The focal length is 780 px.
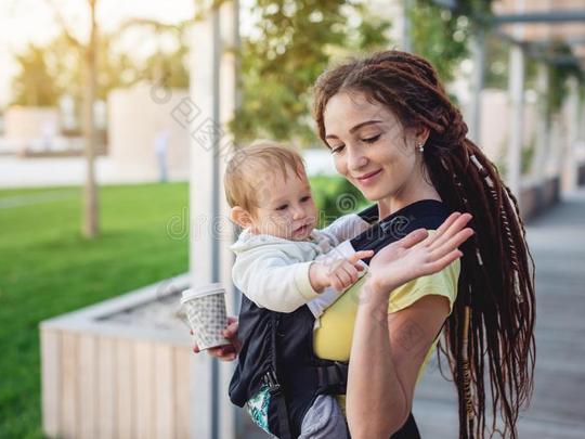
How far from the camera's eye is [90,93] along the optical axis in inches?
381

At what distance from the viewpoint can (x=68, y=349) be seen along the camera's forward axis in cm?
356

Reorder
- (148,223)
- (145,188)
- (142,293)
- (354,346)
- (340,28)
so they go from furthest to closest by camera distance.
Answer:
(145,188) → (148,223) → (142,293) → (340,28) → (354,346)

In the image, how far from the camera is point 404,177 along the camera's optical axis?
1350 millimetres

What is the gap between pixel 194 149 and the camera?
10.8 ft

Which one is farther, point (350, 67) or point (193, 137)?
point (193, 137)

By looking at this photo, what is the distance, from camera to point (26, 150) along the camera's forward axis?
29.8 metres

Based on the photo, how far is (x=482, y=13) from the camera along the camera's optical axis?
288 inches

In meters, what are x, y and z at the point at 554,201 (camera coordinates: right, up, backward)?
(4.52, 0.32, -13.46)

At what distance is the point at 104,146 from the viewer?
36.4 m

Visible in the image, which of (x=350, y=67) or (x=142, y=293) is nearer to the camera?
(x=350, y=67)

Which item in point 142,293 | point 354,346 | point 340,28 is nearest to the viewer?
point 354,346

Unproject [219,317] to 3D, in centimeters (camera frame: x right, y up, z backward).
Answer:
(-14, -19, -154)

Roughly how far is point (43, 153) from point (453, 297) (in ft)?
101

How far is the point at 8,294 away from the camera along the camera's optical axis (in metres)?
6.92

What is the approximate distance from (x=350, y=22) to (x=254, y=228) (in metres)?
2.73

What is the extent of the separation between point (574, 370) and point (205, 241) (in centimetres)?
229

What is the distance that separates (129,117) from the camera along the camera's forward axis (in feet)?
80.8

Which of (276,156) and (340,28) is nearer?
(276,156)

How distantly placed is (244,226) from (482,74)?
7251 millimetres

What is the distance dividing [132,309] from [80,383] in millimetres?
662

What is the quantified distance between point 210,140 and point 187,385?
3.42ft

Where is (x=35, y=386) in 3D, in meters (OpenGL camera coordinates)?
(-1.55, -1.01, -4.71)
